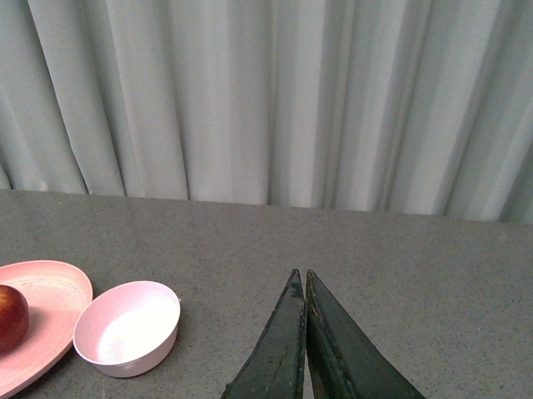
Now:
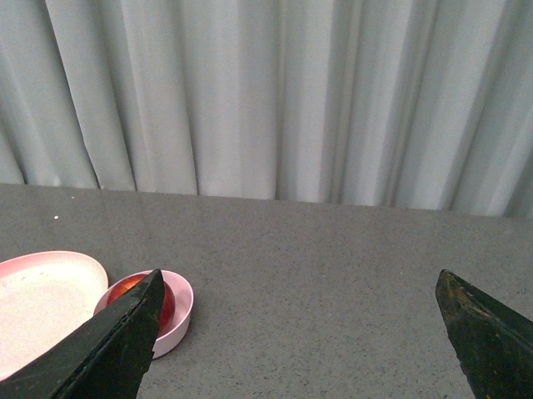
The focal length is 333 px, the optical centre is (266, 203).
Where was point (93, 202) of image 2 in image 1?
[81, 207]
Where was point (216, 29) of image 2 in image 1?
[205, 31]
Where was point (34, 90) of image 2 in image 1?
[18, 92]
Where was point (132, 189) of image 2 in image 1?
[121, 194]
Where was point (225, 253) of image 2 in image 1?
[215, 261]
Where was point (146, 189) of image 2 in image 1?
[136, 194]
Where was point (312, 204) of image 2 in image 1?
[305, 209]
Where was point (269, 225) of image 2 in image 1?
[260, 231]
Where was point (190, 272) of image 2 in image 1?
[178, 281]
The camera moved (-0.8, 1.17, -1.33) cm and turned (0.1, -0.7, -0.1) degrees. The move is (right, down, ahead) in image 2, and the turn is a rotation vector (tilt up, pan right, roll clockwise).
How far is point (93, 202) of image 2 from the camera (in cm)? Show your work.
In image 1: (81, 207)
Lens distortion: small
With the camera's turn undone = (81, 207) rotated by (-0.1, 0.7, 0.1) degrees = (86, 207)
Disparity in x = 86 - 93 = -7 px, too small to triangulate
Estimated depth ≈ 69.7 cm
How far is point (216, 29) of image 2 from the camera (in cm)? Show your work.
In image 1: (205, 31)
Lens distortion: small
With the camera's turn undone = (205, 31) rotated by (-0.1, 0.7, 0.1) degrees = (210, 32)
Disparity in x = 210 - 216 = -6 px, too small to triangulate
Estimated depth ≈ 55.4 cm
